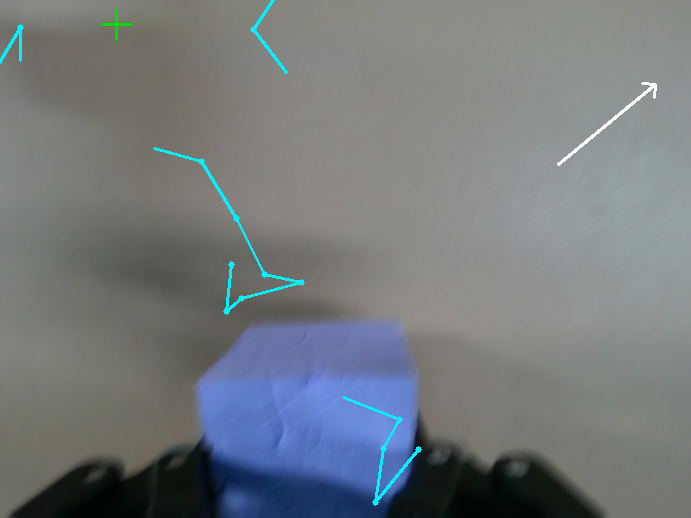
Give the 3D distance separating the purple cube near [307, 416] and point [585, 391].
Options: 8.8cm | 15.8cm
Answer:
15.8cm
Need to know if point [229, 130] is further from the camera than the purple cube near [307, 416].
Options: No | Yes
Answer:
Yes
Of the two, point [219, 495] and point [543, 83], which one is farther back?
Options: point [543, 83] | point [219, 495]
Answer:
point [543, 83]
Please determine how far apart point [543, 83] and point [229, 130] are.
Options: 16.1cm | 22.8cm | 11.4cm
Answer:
16.1cm
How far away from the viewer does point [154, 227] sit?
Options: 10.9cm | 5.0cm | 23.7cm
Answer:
23.7cm
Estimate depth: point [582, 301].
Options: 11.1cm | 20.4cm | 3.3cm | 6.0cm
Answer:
20.4cm
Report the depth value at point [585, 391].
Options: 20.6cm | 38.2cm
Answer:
20.6cm
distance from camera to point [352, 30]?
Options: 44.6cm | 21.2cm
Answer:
21.2cm
